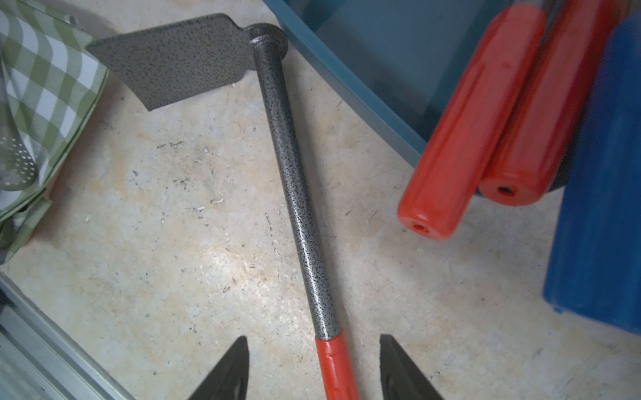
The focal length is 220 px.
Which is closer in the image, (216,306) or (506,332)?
(506,332)

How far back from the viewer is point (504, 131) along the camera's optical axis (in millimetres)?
101

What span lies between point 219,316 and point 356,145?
0.640 ft

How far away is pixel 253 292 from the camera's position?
20.9cm

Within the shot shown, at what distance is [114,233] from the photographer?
0.763 feet

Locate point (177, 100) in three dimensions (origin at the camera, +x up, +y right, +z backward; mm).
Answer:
(96, -127, -206)

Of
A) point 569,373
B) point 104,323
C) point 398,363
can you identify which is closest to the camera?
point 398,363

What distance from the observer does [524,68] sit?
9.9 centimetres

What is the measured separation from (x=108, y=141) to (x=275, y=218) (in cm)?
19.5

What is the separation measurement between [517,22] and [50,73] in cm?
37.2

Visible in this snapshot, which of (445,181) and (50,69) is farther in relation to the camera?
(50,69)

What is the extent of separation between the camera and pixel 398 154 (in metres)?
0.190

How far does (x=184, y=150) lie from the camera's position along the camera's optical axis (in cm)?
22.0

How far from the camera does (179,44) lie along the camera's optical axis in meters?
0.161

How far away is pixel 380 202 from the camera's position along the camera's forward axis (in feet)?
0.630

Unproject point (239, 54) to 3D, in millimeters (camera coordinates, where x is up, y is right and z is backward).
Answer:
(121, -63, -184)

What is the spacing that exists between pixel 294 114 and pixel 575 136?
177 millimetres

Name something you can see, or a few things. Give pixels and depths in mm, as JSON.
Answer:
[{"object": "small hoe", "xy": [297, 207], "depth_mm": 174}]
